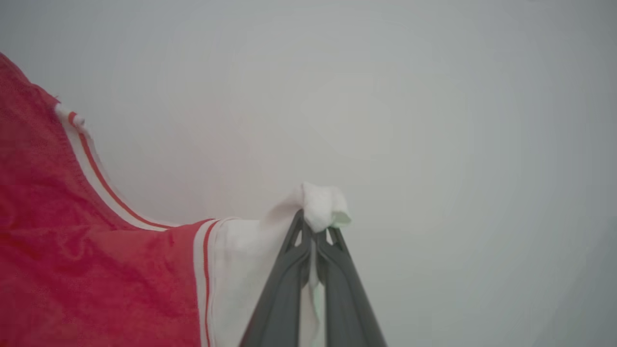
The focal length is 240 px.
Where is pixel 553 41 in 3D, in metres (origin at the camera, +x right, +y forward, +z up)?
(0.299, 0.276, 0.160)

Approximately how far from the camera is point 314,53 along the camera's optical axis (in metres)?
0.314

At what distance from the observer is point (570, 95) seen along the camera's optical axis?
27.9cm

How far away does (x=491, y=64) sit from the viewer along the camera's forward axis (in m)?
0.290

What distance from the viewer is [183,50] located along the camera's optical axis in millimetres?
325

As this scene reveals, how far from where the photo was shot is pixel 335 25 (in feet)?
1.006

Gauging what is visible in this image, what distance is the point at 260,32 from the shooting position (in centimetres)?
31.4

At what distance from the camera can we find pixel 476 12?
28.5 centimetres

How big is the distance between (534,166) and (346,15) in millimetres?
306

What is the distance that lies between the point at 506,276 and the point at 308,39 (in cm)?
41.5

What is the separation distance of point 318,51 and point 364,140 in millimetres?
131

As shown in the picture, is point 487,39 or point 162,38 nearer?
point 487,39

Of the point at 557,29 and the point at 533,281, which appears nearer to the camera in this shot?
the point at 557,29

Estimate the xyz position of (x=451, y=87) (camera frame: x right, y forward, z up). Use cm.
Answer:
(18.0, 29.7, 10.7)

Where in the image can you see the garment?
(73,260)

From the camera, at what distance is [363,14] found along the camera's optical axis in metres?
0.301
